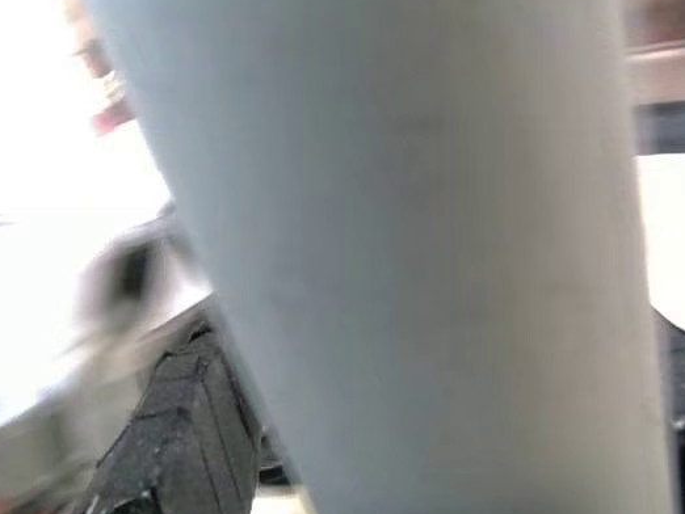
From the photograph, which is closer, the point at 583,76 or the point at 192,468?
the point at 583,76

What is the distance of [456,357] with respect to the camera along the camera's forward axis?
0.047 meters

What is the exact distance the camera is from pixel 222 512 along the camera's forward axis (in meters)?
0.070

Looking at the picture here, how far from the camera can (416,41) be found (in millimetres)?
38

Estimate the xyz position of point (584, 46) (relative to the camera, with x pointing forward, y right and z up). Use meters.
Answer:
(0.043, 0.020, 0.017)

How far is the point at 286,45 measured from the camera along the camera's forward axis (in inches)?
1.51

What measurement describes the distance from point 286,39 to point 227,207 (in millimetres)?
16

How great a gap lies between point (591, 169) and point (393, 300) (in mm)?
20

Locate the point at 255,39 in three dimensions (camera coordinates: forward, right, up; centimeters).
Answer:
(3.9, -0.6, 1.6)

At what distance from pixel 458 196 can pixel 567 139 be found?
0.011 metres

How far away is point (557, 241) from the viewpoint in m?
0.045

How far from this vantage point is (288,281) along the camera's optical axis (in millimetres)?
48

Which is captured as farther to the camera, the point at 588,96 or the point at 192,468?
the point at 192,468

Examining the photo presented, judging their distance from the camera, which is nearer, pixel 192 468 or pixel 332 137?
pixel 332 137

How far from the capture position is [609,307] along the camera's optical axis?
0.164 feet

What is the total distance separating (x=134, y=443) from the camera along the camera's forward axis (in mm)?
64

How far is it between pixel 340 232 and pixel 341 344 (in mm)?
11
